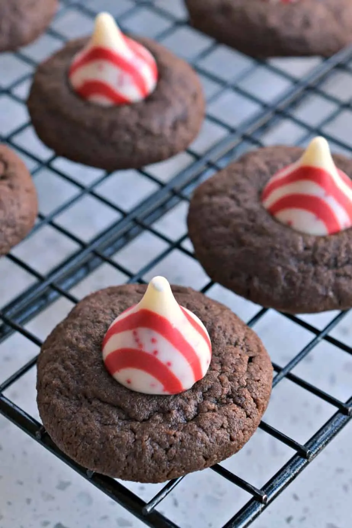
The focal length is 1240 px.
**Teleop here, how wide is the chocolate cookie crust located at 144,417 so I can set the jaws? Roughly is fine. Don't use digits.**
five centimetres

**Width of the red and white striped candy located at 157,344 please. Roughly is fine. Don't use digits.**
two centimetres

